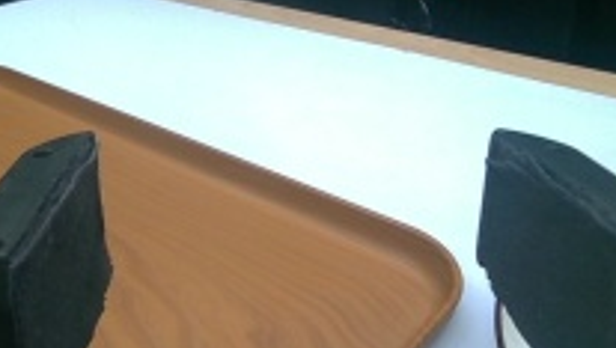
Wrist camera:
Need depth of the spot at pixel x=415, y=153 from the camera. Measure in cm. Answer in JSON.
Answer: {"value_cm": 35.7}
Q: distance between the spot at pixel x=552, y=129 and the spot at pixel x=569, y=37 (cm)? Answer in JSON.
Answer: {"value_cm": 148.5}
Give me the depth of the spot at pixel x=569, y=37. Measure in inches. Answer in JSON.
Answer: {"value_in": 68.1}
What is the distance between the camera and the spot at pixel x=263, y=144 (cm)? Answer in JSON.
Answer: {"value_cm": 36.5}
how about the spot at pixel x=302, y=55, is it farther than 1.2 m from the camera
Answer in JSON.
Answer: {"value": false}
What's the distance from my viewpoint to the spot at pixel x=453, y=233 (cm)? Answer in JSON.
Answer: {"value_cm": 29.2}
